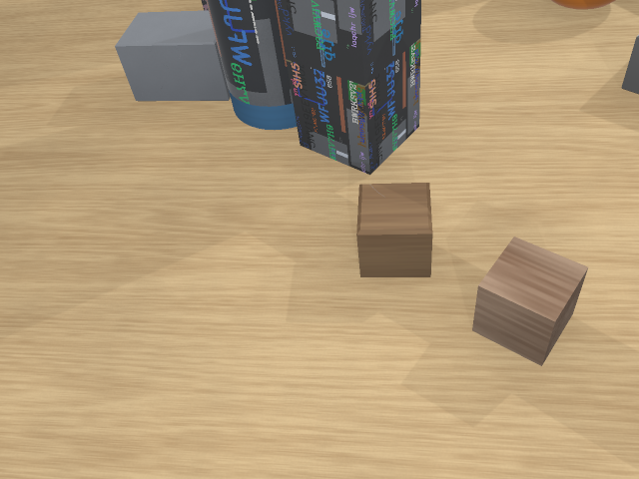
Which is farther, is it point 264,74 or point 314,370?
point 264,74

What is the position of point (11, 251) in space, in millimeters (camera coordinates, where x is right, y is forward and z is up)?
(-143, 284, -6)

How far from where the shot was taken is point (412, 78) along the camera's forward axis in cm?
28.7

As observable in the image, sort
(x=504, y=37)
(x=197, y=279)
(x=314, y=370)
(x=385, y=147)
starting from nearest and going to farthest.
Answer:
(x=314, y=370) → (x=197, y=279) → (x=385, y=147) → (x=504, y=37)

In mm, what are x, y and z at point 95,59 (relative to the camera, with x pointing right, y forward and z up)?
(-146, 399, 117)

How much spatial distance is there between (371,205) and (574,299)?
3.19 inches

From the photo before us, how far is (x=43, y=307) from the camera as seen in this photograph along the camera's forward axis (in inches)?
10.19

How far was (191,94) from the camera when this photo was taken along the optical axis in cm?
34.9

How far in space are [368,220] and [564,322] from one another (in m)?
0.079

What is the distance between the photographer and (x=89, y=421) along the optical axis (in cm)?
22.0

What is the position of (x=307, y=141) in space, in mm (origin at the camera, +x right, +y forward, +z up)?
(-6, 308, 49)

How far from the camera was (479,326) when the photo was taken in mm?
224

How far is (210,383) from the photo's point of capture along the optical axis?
225 millimetres

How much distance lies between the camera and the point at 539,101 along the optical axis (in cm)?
31.9

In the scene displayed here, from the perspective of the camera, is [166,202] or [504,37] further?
[504,37]

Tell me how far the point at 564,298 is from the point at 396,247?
6.3 centimetres

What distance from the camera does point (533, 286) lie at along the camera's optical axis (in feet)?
0.677

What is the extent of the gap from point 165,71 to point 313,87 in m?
0.106

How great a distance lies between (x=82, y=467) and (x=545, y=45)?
0.319 m

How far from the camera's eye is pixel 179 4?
0.440 m

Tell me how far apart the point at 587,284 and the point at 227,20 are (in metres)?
0.196

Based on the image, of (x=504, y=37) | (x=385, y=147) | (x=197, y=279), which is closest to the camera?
(x=197, y=279)

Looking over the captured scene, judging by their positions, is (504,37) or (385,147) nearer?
(385,147)
